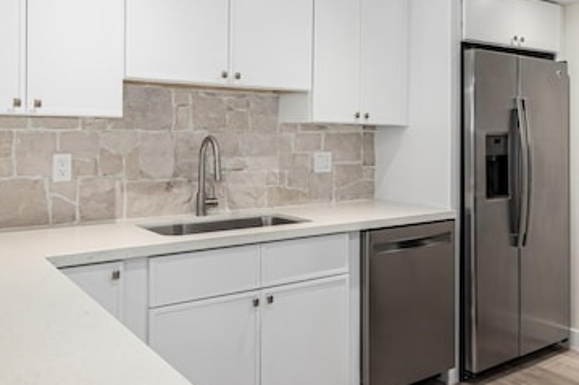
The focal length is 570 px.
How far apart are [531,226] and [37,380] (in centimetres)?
304

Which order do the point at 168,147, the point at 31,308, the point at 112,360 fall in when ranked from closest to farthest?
the point at 112,360 < the point at 31,308 < the point at 168,147

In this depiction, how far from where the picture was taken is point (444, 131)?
10.5ft

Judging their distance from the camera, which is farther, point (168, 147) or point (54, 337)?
point (168, 147)

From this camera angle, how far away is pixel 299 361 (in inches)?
107

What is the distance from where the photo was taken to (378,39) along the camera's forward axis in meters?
3.27

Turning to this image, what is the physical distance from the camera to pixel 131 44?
2497 mm

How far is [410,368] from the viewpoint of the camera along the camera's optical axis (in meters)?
3.05

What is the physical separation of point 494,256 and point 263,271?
1.49 metres

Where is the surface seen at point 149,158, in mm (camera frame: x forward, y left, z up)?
(2899, 700, 177)

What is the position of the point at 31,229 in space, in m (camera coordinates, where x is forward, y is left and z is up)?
(2.61, 1.13, -0.15)

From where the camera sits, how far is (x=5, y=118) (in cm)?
254

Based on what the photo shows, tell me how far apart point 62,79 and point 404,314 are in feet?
6.52

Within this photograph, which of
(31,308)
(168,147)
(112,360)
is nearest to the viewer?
(112,360)

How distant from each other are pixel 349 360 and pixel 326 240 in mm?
620

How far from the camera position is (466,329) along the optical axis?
10.7 ft

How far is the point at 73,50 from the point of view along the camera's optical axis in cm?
238

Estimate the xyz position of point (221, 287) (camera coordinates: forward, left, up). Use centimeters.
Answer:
(245, 28, -39)

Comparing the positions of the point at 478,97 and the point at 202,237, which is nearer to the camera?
the point at 202,237

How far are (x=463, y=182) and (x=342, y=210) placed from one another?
0.72 m

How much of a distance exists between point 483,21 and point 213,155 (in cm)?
178

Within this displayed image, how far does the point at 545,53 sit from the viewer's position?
3.63 meters
